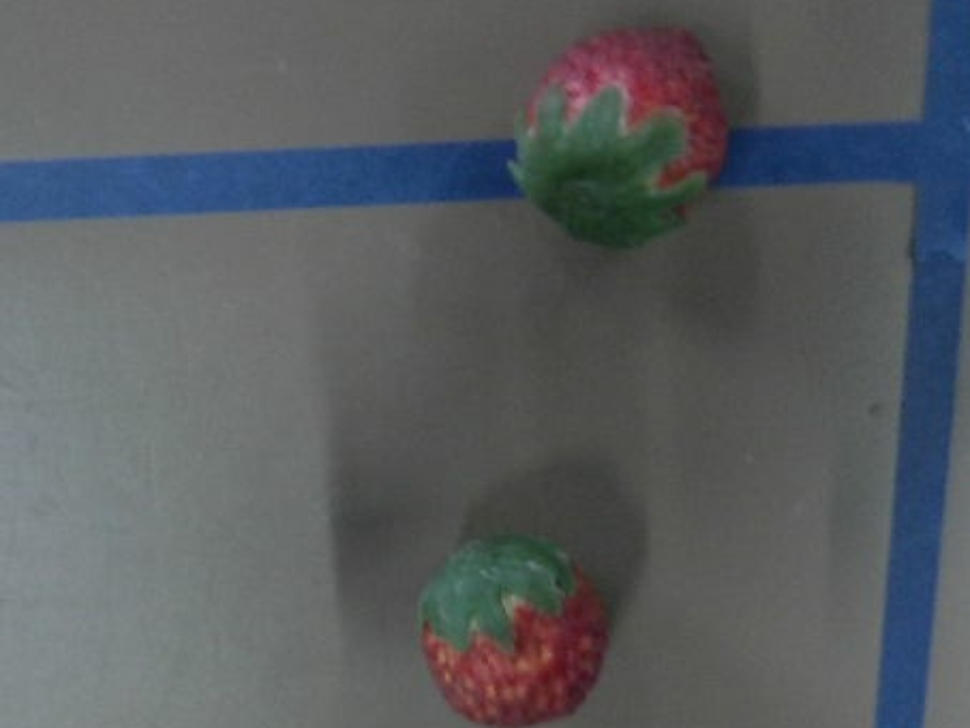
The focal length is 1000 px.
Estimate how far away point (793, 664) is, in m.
0.194
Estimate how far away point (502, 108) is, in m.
0.169
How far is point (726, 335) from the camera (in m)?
0.179
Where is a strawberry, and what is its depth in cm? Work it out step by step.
Pixel: (622, 135)
Edges: (559, 222), (694, 37)
Size in pixels = sqrt((694 - 559)^2 + (222 - 37)^2) = 229 px
True size: about 3.5 cm
Distance = focal length * true size / size in pixels = 1000 * 3.5 / 229 = 15.3 cm
